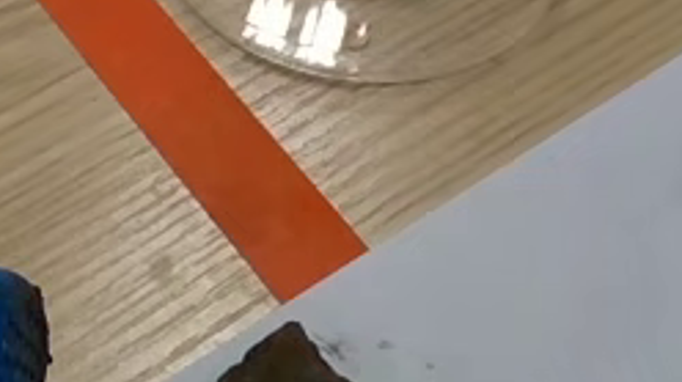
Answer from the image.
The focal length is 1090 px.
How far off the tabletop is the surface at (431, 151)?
0 cm
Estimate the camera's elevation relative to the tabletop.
17 cm
